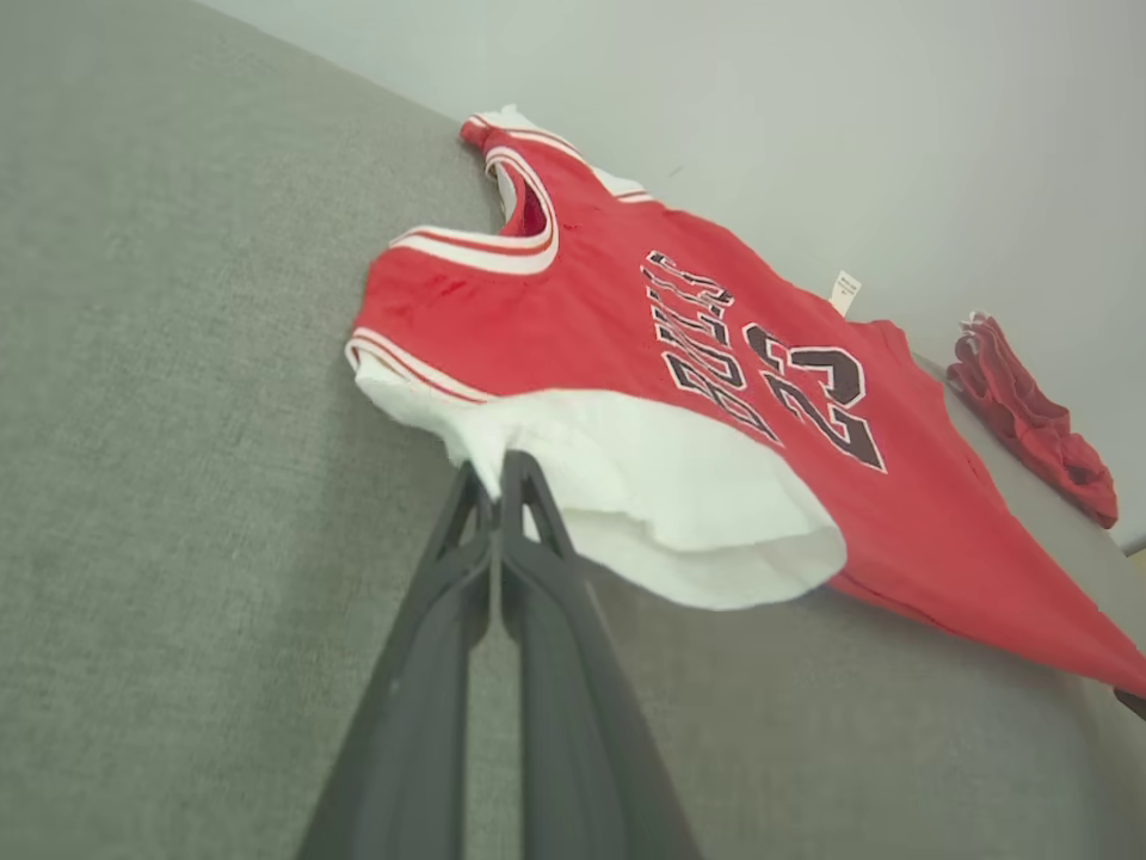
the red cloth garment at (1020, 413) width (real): 2.0 in
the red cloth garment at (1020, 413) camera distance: 18.5 in
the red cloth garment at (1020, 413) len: 8.1 in
